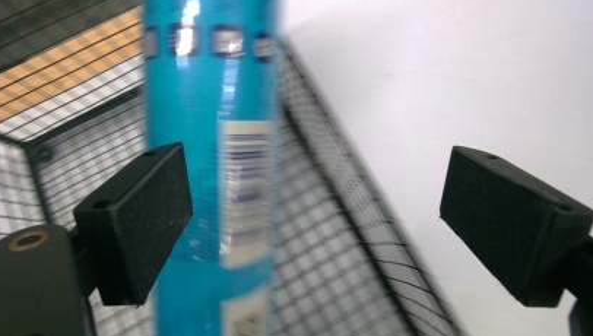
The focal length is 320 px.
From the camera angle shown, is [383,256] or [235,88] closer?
[235,88]

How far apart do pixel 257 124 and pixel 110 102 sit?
211 millimetres

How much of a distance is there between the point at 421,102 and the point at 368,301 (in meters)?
0.157

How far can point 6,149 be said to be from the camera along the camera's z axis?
0.865ft

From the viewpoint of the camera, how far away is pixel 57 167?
26.6 centimetres

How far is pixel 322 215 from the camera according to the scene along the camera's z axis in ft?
0.778

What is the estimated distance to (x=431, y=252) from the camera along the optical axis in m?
0.228

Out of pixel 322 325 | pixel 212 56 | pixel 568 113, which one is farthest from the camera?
pixel 568 113

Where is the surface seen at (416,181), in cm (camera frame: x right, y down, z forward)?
(9.1, 1.1, 23.9)

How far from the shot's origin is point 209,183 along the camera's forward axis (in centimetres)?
12.3

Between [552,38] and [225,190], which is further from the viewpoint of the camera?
[552,38]

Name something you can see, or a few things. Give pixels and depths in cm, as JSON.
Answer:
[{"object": "tall blue cylindrical can", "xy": [211, 176], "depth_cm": 12.3}]

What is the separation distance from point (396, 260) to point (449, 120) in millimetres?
117

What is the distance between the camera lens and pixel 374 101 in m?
0.253

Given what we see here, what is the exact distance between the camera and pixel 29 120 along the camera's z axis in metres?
0.262

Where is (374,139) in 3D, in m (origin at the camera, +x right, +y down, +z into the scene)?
(0.061, -0.022, 0.246)

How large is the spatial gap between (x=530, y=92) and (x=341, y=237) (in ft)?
0.630

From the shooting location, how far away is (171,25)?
0.395ft
